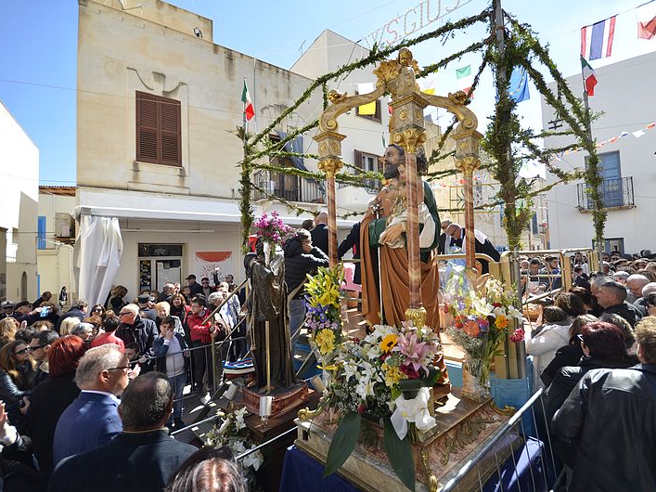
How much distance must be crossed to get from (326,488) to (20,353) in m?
3.22

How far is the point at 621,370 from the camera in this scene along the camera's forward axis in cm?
203

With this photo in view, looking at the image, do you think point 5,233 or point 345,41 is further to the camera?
point 345,41

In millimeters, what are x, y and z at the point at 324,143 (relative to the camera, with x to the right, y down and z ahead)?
(-34, -1046, 3728)

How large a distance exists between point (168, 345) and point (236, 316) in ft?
7.00

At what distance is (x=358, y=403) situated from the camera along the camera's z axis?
2434 mm

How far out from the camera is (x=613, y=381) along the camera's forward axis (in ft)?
6.54

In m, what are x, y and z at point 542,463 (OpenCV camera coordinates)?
(1.66, 1.68, 2.75)

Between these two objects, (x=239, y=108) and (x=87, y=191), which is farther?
(x=239, y=108)

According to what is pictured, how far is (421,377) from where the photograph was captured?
238 centimetres

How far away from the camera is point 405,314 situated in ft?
9.22

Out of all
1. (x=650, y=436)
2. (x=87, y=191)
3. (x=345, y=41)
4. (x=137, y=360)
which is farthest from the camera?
(x=345, y=41)

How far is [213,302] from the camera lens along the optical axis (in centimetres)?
670

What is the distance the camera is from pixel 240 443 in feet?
11.5

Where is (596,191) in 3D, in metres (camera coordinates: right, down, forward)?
(5.01, -1.01, 6.59)

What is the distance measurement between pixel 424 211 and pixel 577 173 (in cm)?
488

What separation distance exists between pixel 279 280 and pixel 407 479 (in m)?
2.42

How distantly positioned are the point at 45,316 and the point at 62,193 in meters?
16.4

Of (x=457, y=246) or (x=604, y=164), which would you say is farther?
(x=604, y=164)

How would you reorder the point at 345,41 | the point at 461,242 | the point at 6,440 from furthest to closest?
the point at 345,41, the point at 461,242, the point at 6,440

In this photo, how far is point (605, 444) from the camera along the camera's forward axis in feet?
6.41

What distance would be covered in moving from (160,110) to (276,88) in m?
4.56

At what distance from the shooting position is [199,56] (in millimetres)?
12746
